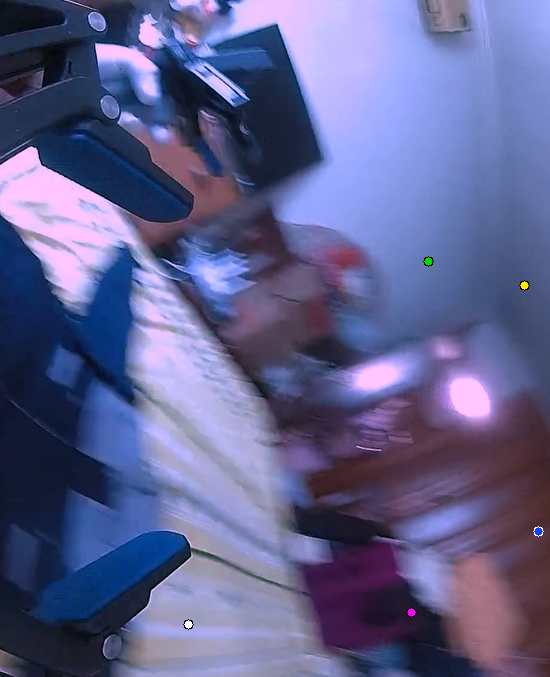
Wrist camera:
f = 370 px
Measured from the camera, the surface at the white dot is 52.3 centimetres away.
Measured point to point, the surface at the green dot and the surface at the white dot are 240.5 centimetres apart.
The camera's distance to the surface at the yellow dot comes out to 213.9 centimetres.
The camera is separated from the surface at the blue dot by 134.1 centimetres.
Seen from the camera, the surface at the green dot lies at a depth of 230.1 centimetres.
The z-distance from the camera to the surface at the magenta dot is 103.8 centimetres.
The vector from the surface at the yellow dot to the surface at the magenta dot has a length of 220.9 centimetres.
